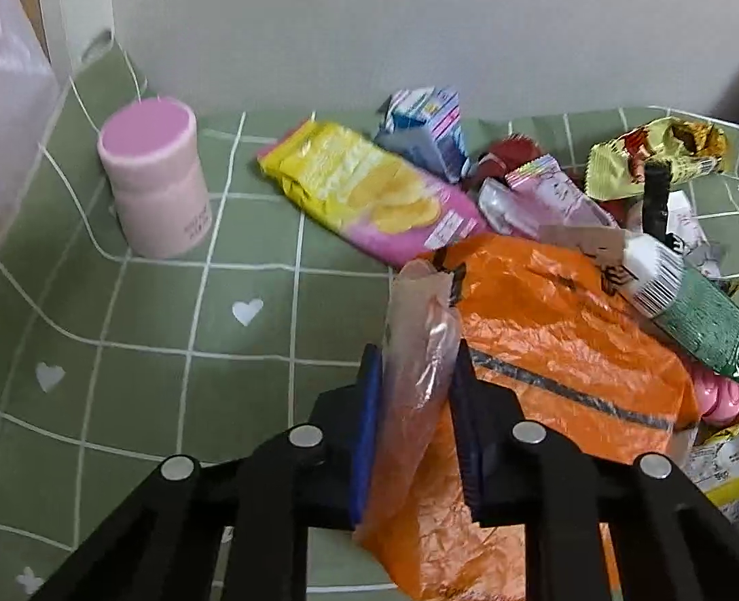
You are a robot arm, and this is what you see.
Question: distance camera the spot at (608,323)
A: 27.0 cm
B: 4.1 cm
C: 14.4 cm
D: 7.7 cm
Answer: C

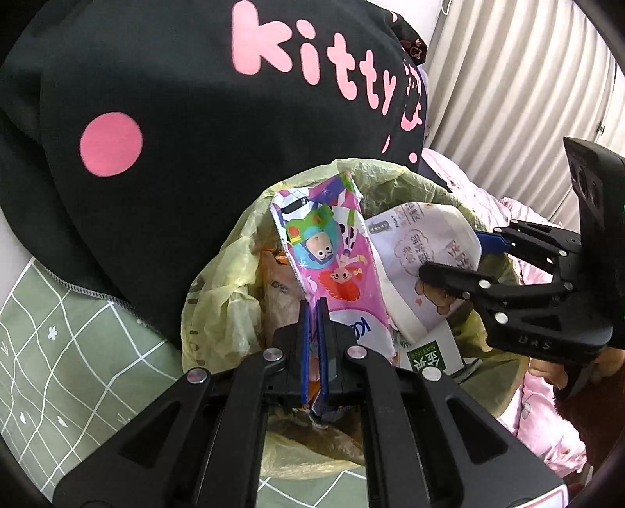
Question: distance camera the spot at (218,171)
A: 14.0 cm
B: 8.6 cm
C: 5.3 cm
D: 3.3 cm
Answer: A

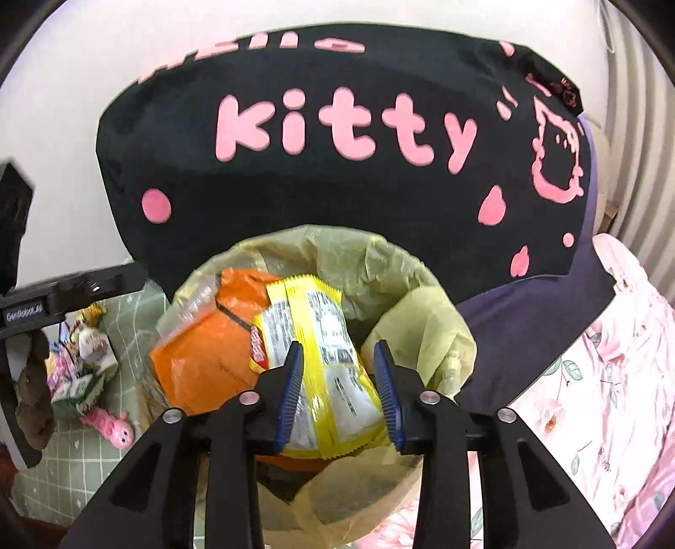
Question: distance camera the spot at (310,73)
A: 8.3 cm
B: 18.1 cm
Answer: B

